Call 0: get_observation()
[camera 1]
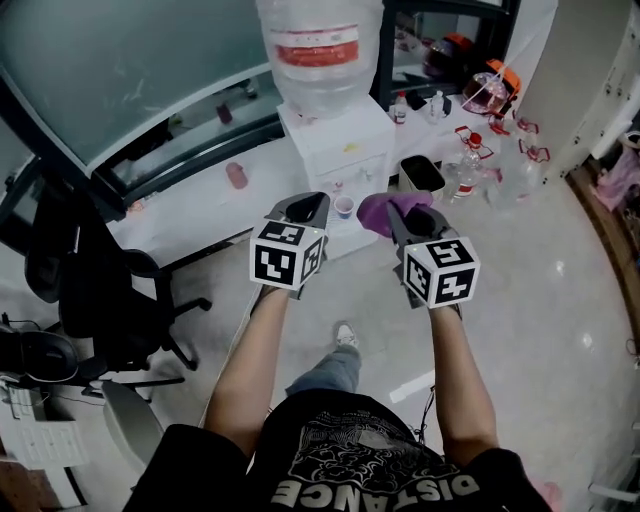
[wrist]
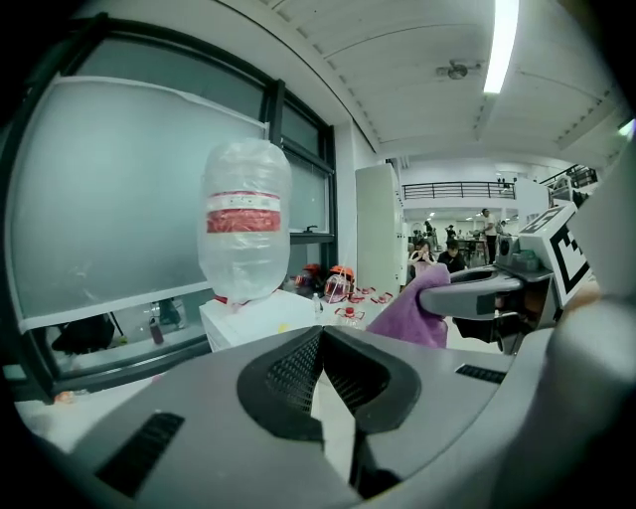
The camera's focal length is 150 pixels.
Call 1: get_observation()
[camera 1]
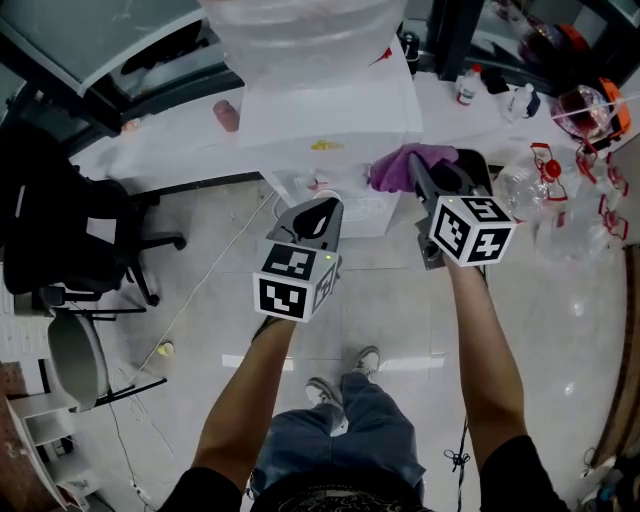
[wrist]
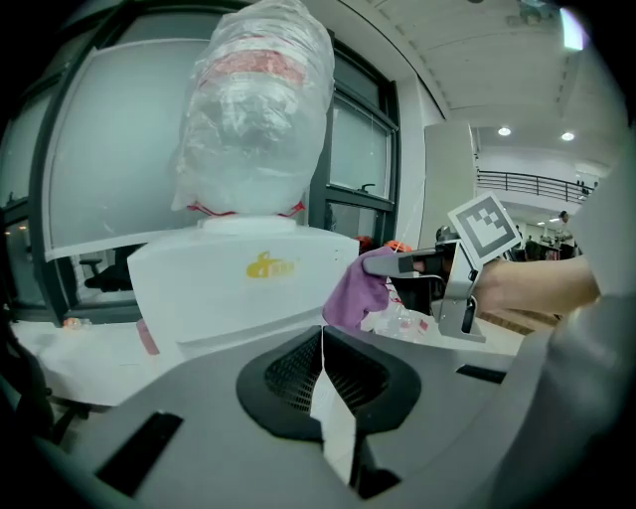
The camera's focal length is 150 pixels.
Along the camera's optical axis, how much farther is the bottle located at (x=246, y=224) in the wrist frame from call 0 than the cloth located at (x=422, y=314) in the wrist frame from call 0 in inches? 7.6
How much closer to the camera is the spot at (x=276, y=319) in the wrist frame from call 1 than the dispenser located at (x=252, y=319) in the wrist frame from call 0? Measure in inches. 6.8
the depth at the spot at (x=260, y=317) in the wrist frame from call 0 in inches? 14.1
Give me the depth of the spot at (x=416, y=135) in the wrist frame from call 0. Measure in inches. 76.8
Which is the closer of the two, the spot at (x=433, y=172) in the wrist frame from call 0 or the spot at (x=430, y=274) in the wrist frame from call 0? spot at (x=430, y=274) in the wrist frame from call 0
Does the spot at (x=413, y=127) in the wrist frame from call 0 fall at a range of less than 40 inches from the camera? nope
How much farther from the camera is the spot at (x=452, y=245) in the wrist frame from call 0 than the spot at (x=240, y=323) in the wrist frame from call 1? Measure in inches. 69.4
